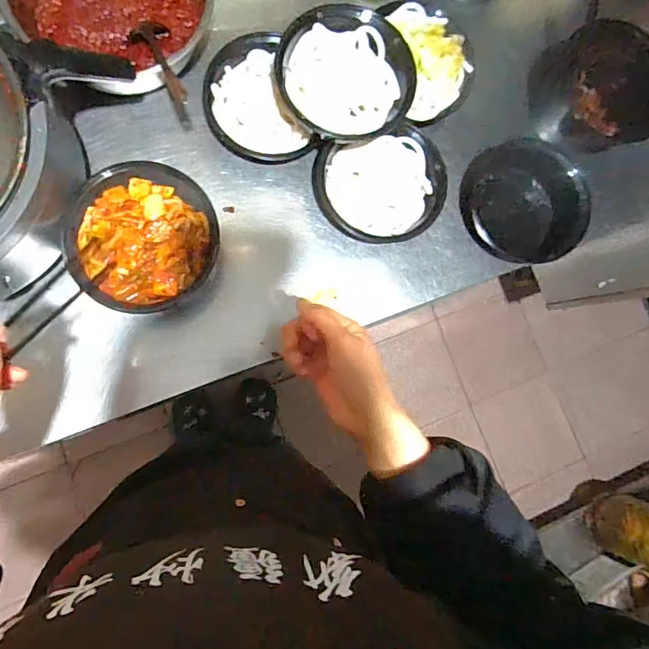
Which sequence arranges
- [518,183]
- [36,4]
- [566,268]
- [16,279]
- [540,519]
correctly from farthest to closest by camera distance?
1. [540,519]
2. [566,268]
3. [518,183]
4. [36,4]
5. [16,279]

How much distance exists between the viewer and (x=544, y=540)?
61.17 inches

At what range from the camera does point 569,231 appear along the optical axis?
26.75 inches

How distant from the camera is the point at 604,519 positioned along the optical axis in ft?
4.808

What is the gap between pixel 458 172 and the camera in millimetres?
689

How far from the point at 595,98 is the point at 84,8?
73.0 centimetres

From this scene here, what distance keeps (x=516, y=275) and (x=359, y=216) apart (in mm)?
1246

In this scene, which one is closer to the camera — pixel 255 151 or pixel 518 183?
pixel 255 151

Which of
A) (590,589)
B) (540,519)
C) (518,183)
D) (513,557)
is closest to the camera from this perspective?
(513,557)

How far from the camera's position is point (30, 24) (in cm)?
52.3

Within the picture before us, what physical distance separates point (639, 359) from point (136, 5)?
79.07 inches

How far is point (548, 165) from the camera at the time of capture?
0.674 m

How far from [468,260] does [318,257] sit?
8.49 inches

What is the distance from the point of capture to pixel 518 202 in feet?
2.302

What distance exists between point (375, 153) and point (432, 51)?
0.159 m

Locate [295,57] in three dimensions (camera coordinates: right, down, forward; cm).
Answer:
(-3.9, -33.1, 54.5)

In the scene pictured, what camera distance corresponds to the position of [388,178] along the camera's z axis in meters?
0.621

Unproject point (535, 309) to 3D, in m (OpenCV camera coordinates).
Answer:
(0.796, -0.067, 1.832)

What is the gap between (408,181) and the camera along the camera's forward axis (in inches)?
24.80

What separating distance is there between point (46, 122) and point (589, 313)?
1937mm

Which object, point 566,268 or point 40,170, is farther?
point 566,268

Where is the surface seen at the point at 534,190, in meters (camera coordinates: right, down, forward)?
(0.302, -0.200, 0.691)

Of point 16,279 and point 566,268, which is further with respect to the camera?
point 566,268
